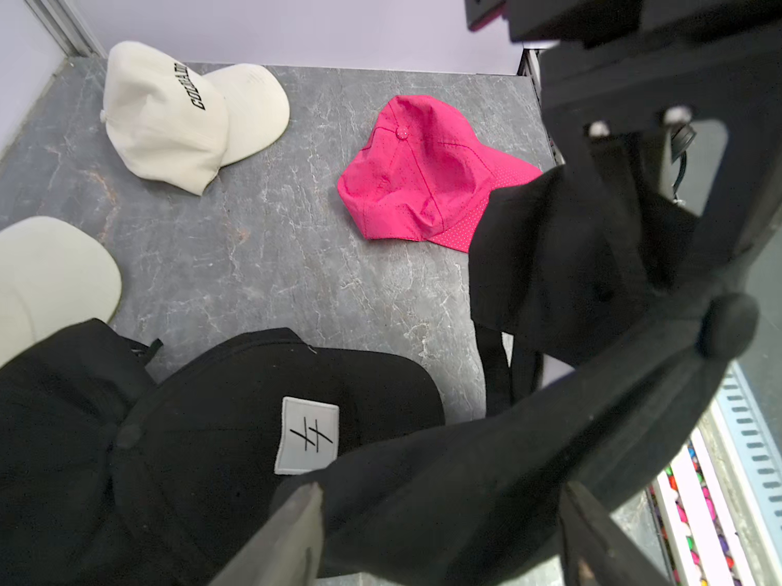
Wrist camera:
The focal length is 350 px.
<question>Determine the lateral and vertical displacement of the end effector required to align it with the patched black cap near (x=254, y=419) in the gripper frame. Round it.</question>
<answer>12 centimetres to the left, 8 centimetres down</answer>
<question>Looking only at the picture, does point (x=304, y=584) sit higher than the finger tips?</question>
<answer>no</answer>
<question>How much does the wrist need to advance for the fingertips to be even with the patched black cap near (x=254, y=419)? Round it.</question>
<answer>12 centimetres</answer>
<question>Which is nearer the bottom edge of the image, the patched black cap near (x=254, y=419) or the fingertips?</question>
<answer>the fingertips</answer>
